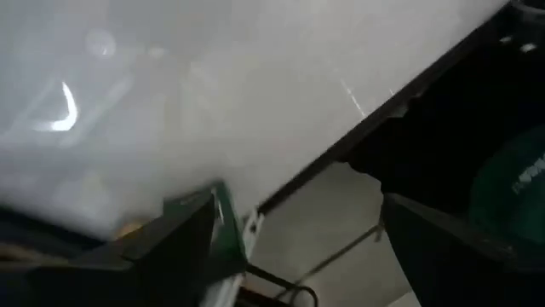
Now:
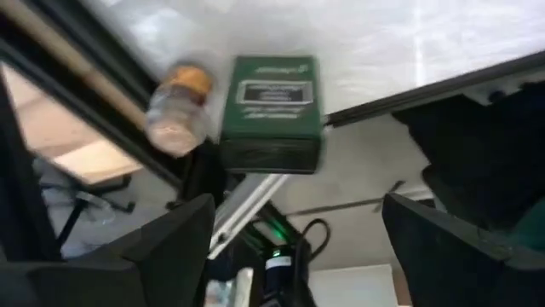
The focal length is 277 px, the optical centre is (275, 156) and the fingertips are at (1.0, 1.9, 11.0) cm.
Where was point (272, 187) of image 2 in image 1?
[233, 283]
